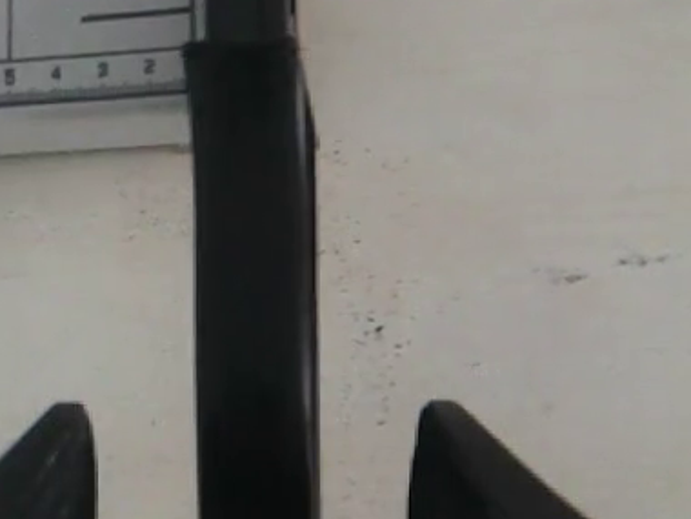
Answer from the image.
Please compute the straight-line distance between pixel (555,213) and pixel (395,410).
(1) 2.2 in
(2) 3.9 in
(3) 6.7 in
1
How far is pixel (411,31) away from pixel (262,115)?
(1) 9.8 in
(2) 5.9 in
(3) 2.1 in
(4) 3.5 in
4
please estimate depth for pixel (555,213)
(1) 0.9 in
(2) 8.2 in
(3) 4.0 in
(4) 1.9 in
2
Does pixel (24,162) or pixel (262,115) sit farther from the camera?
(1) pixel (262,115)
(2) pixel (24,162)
2
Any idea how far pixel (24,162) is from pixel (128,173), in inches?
1.1 in
